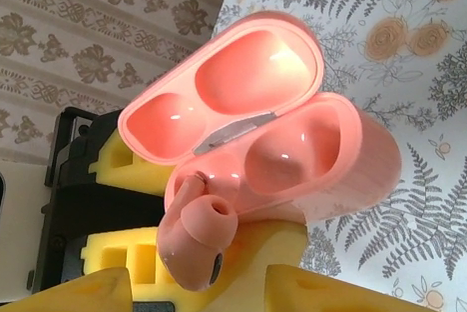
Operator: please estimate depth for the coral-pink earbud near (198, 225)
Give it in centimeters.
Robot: 8.2 cm
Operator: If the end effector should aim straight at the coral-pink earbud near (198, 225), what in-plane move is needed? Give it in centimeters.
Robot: 0.0 cm left / 2.0 cm up
